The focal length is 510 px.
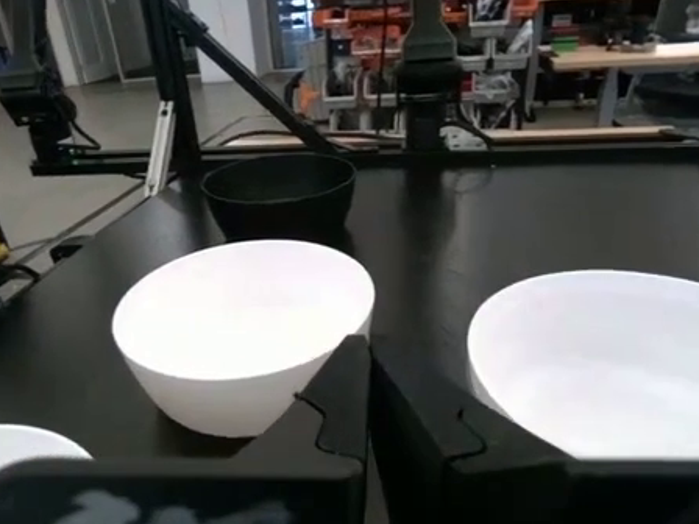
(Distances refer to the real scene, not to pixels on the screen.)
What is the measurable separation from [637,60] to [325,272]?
7.215ft

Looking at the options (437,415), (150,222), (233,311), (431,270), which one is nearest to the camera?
(437,415)

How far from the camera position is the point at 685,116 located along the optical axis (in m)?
2.994

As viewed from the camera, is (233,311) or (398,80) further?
(398,80)

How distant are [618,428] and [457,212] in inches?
12.78

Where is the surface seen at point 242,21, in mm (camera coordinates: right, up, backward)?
(-1011, 2263, -4698)

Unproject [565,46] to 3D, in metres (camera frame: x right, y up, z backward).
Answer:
(1.022, 1.029, -2.479)

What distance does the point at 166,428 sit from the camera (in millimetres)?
293

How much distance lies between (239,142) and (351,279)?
1.920 ft

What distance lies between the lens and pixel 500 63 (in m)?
2.216

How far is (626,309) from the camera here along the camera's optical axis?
0.944 feet

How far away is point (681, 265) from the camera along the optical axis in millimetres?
431

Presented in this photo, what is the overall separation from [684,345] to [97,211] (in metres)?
3.213

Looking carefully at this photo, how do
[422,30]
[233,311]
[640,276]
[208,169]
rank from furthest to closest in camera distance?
[208,169]
[422,30]
[233,311]
[640,276]

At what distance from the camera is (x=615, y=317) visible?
290 millimetres

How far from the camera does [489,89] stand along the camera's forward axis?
2.323m

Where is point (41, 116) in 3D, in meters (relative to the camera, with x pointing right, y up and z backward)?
(-0.485, 0.230, -0.761)

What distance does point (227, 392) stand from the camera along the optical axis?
247 mm

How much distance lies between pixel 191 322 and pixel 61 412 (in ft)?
0.324

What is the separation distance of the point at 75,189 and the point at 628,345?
3713 mm

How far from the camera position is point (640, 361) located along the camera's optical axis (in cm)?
29.0

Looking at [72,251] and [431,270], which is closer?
[431,270]

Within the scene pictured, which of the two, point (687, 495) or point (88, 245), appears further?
point (88, 245)
